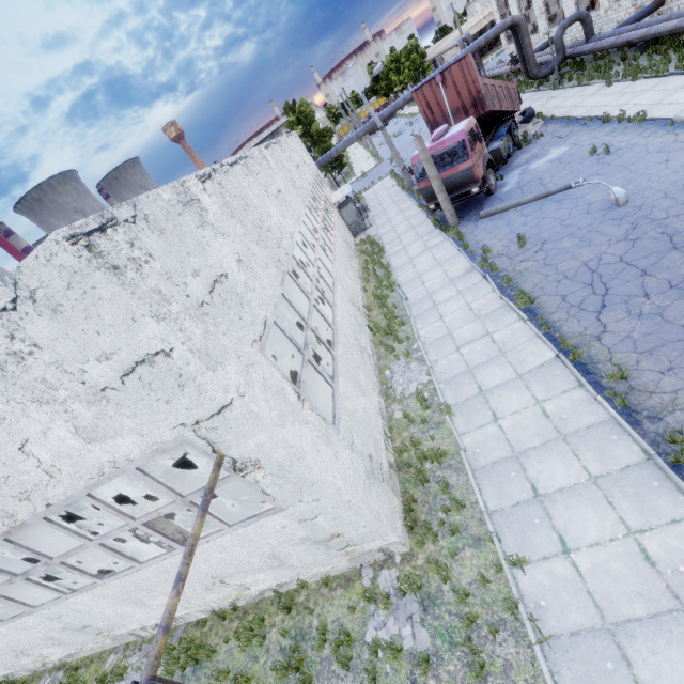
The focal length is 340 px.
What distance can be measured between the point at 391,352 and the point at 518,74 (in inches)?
1470

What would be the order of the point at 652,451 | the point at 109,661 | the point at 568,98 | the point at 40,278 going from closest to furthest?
the point at 40,278 < the point at 652,451 < the point at 109,661 < the point at 568,98

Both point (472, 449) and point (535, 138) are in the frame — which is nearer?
point (472, 449)

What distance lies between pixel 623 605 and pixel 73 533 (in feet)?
31.2

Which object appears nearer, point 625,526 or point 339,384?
point 625,526

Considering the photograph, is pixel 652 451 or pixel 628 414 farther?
pixel 628 414

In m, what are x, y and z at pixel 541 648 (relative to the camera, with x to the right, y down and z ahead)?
(3.01, 4.62, 5.16)

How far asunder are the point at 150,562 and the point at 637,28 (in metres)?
33.6

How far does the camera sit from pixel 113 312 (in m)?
3.98

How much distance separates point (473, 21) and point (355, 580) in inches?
2893

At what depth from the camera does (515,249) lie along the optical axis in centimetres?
1289

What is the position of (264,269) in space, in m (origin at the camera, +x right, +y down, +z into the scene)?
(-1.74, -1.62, 7.70)

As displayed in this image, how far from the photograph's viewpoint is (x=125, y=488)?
552 inches

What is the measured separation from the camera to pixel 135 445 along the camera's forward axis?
525cm

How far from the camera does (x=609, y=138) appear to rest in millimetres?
14883

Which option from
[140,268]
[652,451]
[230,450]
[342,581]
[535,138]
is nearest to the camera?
[140,268]

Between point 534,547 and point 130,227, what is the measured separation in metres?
8.23

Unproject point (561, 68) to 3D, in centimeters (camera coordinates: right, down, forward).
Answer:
(1717, -2135, 2673)

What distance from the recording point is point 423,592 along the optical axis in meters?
6.56

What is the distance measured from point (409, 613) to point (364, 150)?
213ft

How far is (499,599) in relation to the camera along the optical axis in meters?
5.85

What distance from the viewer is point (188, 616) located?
891cm

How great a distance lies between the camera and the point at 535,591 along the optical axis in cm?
566
